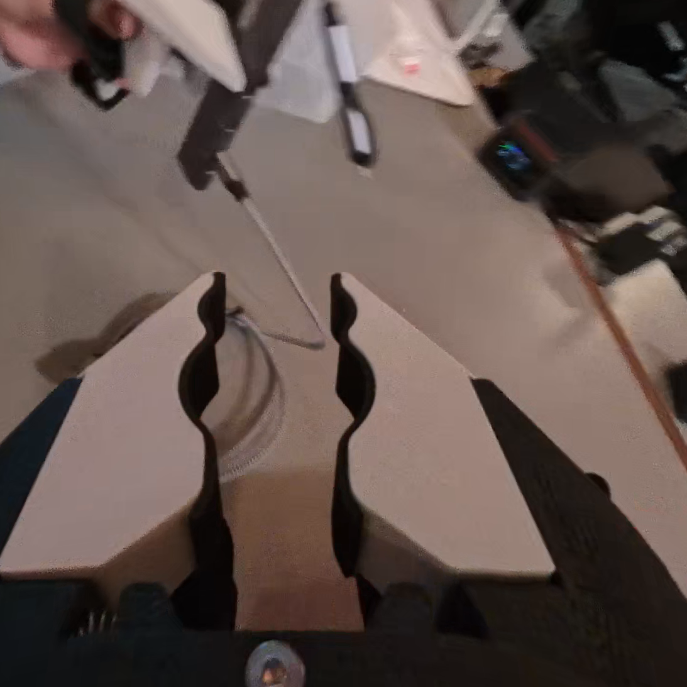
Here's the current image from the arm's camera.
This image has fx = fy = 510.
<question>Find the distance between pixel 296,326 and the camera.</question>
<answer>Its depth is about 34.2 centimetres.</answer>
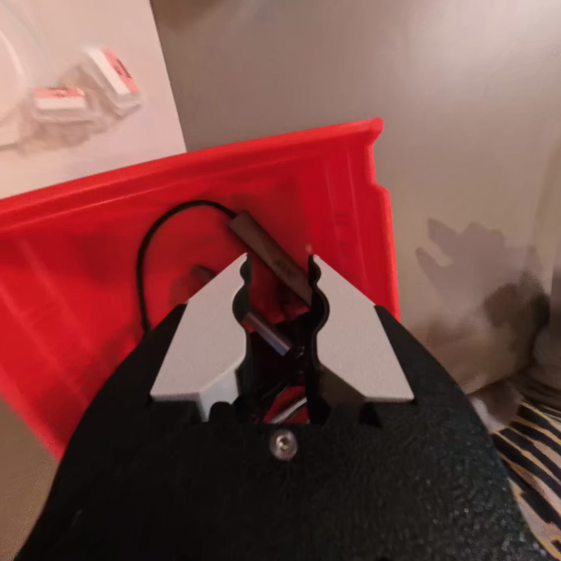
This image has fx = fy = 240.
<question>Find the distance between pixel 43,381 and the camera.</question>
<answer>Its depth is about 12.6 centimetres.</answer>
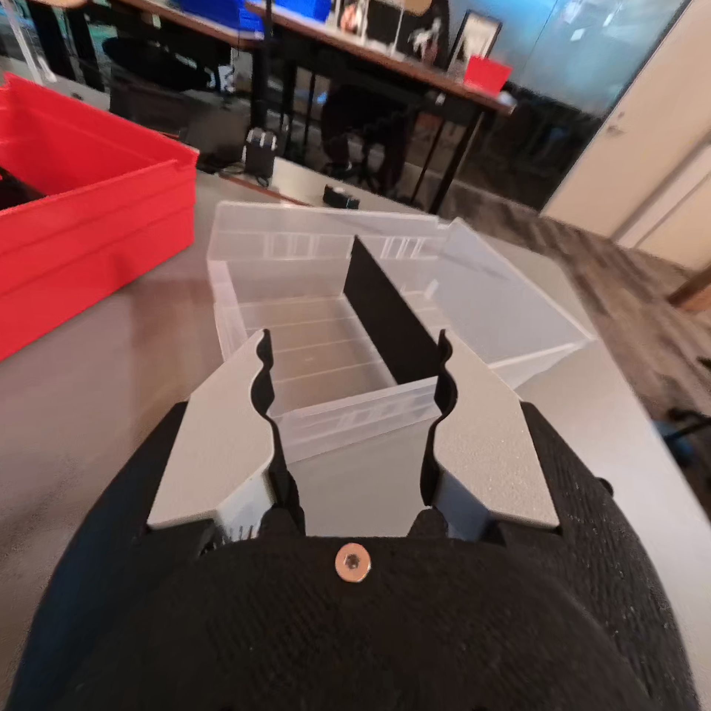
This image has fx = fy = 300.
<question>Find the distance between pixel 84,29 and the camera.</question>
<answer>Its depth is about 165.4 centimetres.</answer>
